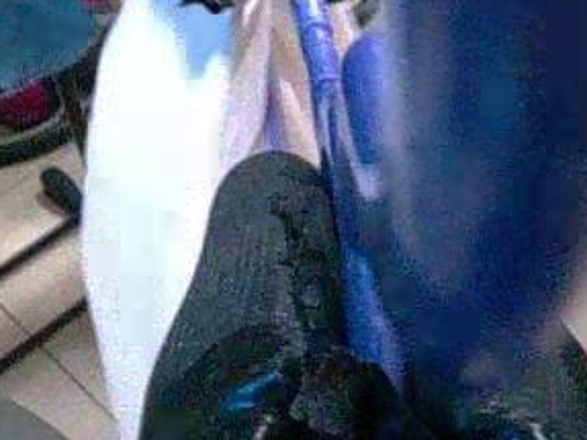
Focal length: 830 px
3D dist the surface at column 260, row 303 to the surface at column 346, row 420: 1.1 centimeters
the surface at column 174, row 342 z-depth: 6.9 centimeters
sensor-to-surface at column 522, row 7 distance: 6.9 centimeters
